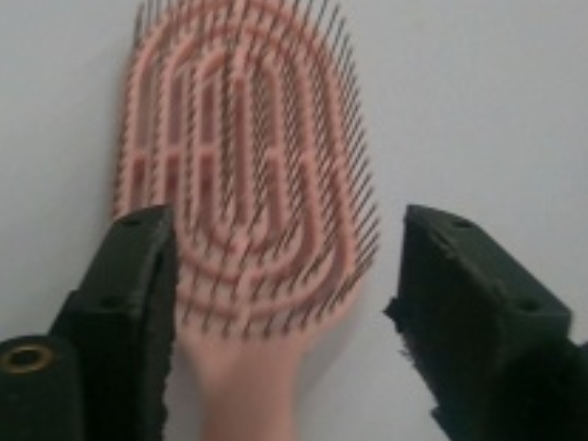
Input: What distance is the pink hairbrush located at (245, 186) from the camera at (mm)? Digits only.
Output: 173
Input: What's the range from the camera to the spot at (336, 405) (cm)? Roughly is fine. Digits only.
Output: 16
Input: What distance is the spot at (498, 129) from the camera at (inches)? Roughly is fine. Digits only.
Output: 9
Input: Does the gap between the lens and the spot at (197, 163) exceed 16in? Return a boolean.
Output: false
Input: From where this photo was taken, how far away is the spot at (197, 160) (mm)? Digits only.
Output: 175
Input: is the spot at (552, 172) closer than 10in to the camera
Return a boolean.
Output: true
